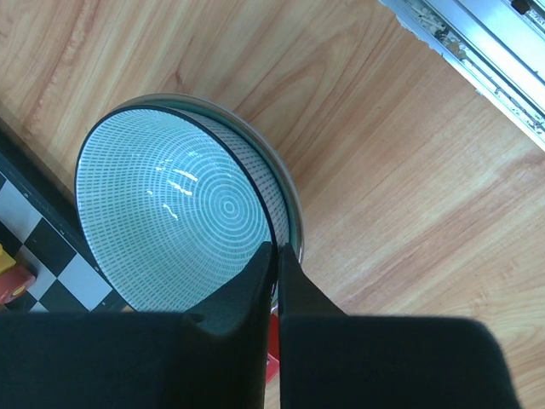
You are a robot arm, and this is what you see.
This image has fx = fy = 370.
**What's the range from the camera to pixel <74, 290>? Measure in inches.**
11 in.

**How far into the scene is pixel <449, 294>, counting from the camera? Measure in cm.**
21 cm.

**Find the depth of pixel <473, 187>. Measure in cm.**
19 cm.

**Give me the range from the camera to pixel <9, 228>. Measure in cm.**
28 cm.

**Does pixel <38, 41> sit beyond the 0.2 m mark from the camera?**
Yes.

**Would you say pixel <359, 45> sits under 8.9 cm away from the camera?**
No.

